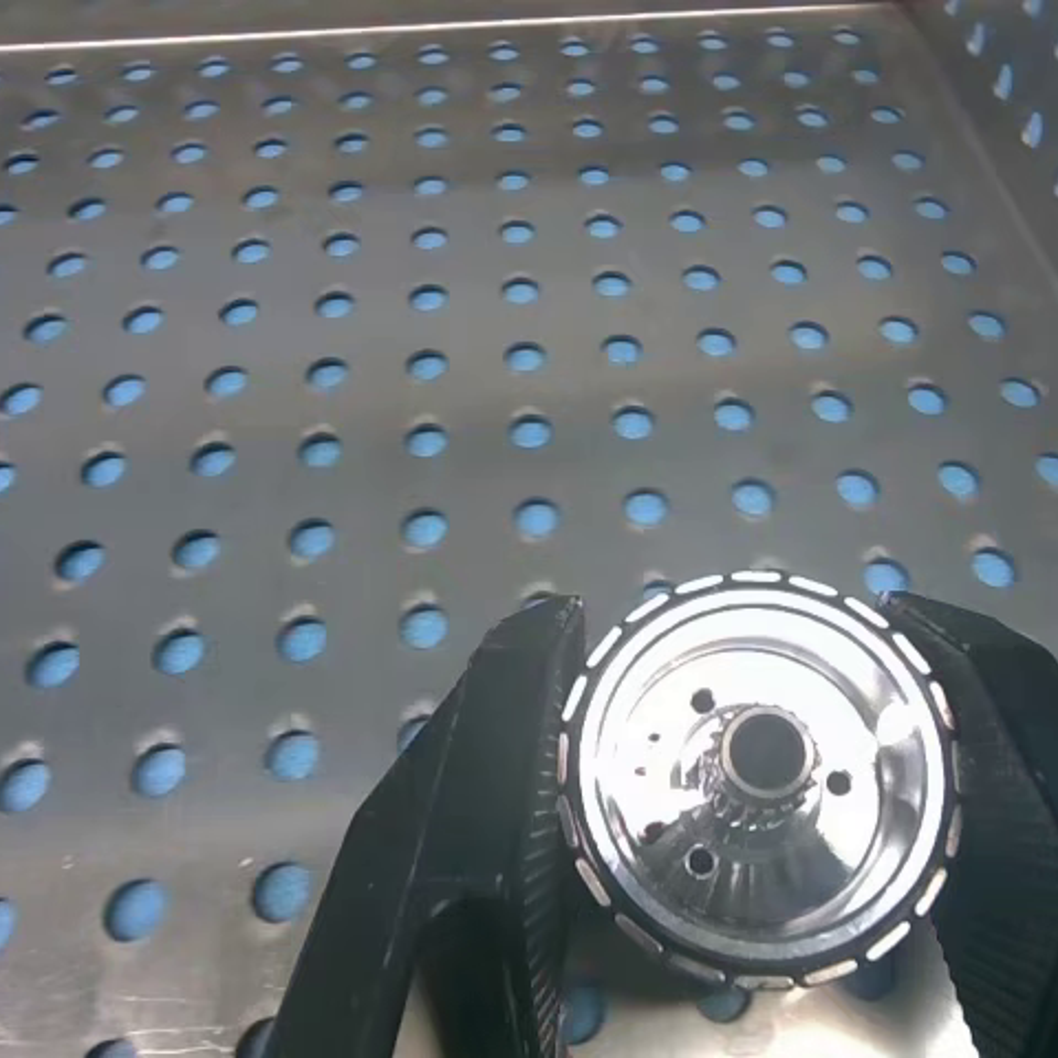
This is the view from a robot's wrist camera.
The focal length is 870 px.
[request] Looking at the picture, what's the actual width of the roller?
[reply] about 37 mm
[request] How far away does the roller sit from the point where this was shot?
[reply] about 84 mm
